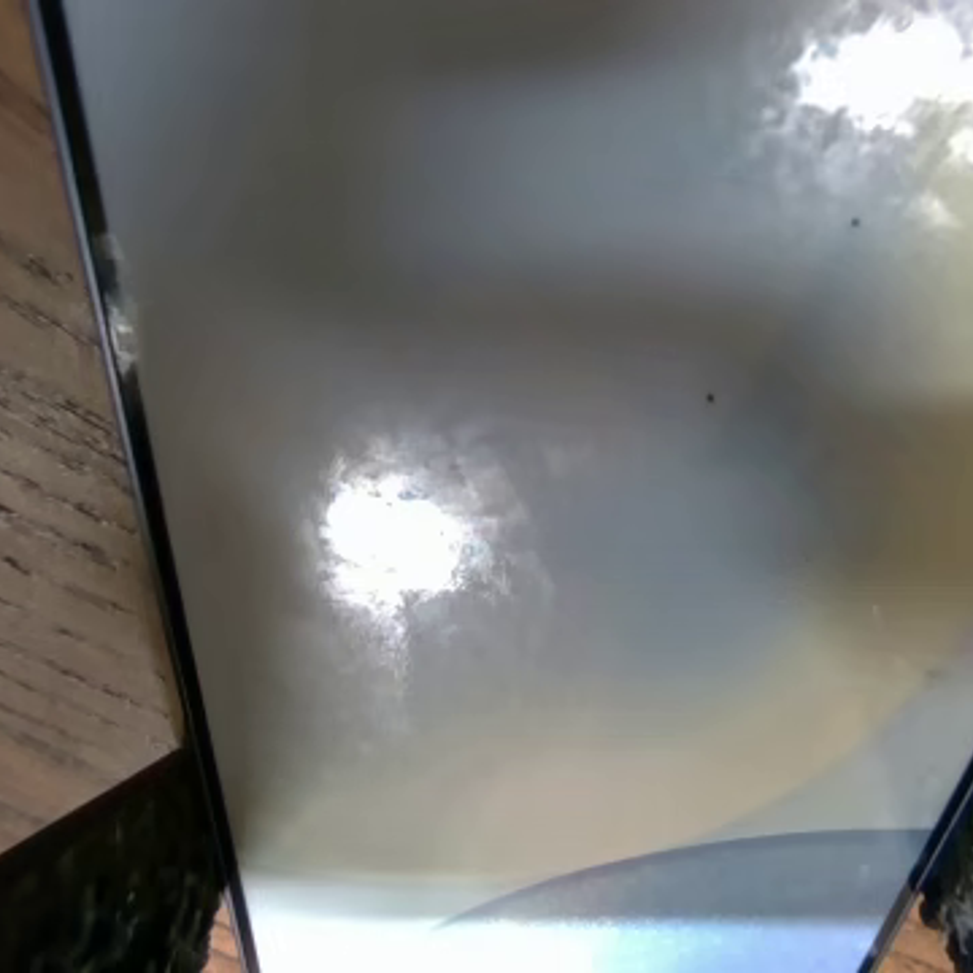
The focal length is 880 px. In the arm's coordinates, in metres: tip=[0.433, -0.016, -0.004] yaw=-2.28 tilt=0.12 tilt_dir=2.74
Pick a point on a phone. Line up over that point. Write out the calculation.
Phone: pixel (666, 320)
Where the gripper would land: (585, 787)
Gap right in the image ≈ 0.006 m
Gap up in the image ≈ 0.054 m
Image right, in the arm's axes = (cos(yaw), sin(yaw)) = (cos(-2.28), sin(-2.28)) = (-0.651, -0.759)
Image up, in the arm's axes = (-sin(yaw), cos(yaw)) = (0.759, -0.651)
Move = gap right × image right + gap up × image up = 0.006 × (-0.651, -0.759) + 0.054 × (0.759, -0.651) = (0.037, -0.040) m
Target = tip + move = (0.433, -0.016) + (0.037, -0.040) = (0.470, -0.056) m
Length of the move = √(0.037² + (-0.040)²) = 0.054 m
Lined up before the move (within 0.02 m)? 0.054 ≥ 0.02, so no
